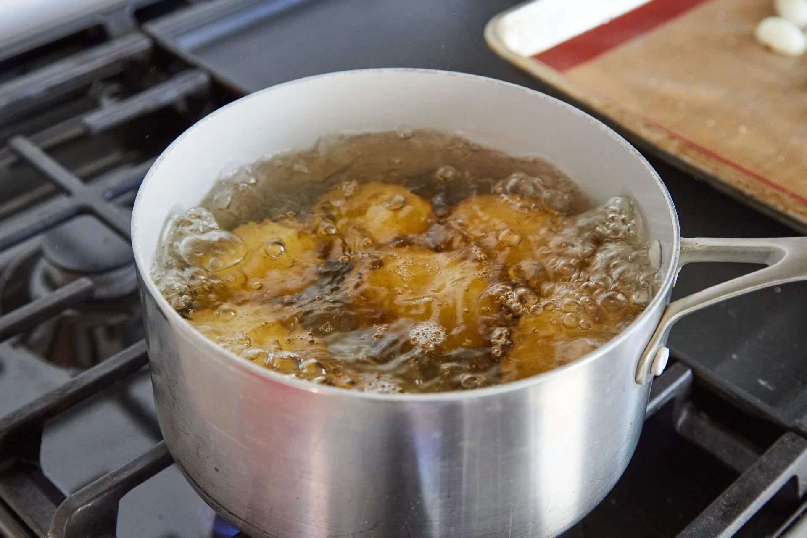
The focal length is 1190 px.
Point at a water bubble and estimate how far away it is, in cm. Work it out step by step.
Location: (212, 250)
Edges: (178, 250), (245, 249)
Size in pixels = sqrt((245 - 178)^2 + (250 - 249)^2) = 67 px
Actual size ≈ 2.8 cm
Distance = focal length * actual size / size in pixels = 1190 * 2.8 / 67 = 49.7 cm
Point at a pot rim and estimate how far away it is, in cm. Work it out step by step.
Location: (406, 398)
Edges: (135, 261), (676, 265)
Size in pixels = sqrt((676 - 135)^2 + (265 - 261)^2) = 541 px
Actual size ≈ 17.8 cm
Distance = focal length * actual size / size in pixels = 1190 * 17.8 / 541 = 39.2 cm
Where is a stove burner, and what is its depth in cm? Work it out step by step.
Location: (85, 259)
Edges: (42, 254), (134, 265)
Size in pixels = sqrt((134 - 42)^2 + (265 - 254)^2) = 93 px
Actual size ≈ 4.7 cm
Distance = focal length * actual size / size in pixels = 1190 * 4.7 / 93 = 60.1 cm
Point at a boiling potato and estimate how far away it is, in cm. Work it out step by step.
Location: (423, 292)
Edges: (349, 276), (491, 308)
Size in pixels = sqrt((491 - 349)^2 + (308 - 276)^2) = 146 px
Actual size ≈ 5.9 cm
Distance = focal length * actual size / size in pixels = 1190 * 5.9 / 146 = 48.1 cm
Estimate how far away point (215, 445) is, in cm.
41.8
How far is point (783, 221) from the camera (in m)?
0.608
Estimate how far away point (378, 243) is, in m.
0.515
